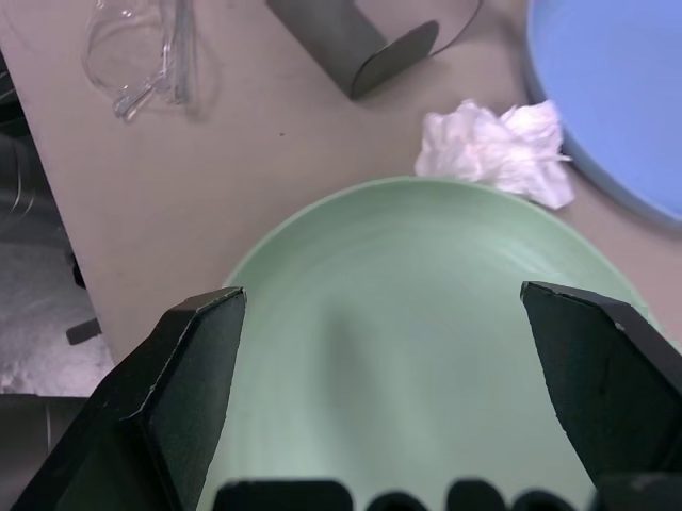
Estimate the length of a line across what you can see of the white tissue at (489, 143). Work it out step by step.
Physical size ≈ 7.2 cm
Opposite edges: (423, 131), (569, 158)
Size in pixels = √((569 - 423)² + (158 - 131)²) = 148 px
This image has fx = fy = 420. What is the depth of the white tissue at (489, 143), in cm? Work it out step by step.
Distance = focal length × physical size / size in pixels = 420 × 7.2 / 148 = 20.4 cm
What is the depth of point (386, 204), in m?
0.178
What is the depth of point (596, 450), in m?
0.074
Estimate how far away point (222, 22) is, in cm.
21.1
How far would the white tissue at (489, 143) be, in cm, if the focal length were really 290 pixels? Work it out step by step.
Distance = focal length × physical size / size in pixels = 290 × 7.2 / 148 = 14.1 cm
